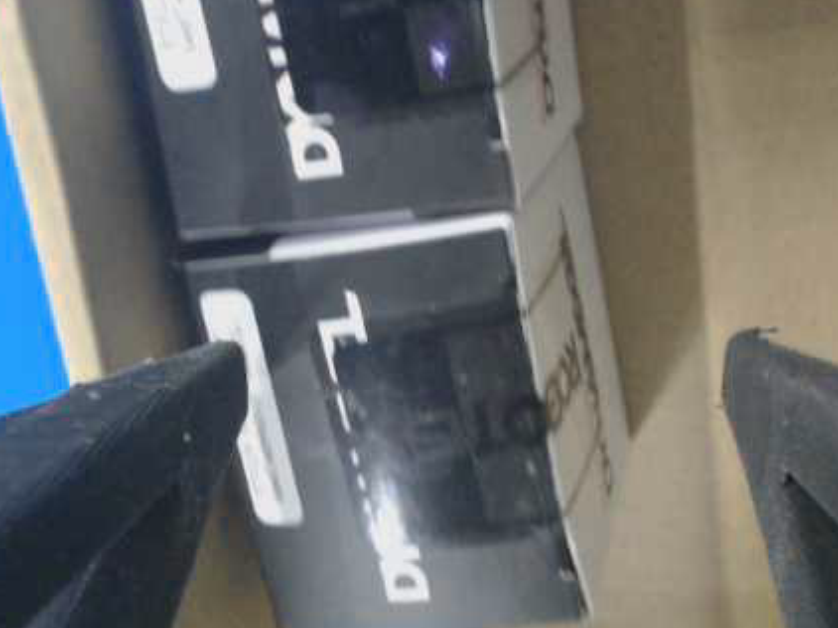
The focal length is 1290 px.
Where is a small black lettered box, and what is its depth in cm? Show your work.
Position in the image: (435, 430)
Opposite edges: (385, 226), (488, 627)
Span in pixels = √((488 - 385)² + (627 - 226)²) = 414 px
Actual span ≈ 5.9 cm
Distance from the camera = focal length × actual span / span in pixels = 1290 × 5.9 / 414 = 18.4 cm
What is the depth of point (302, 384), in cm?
17.9
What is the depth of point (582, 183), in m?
0.210
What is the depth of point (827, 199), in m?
0.201
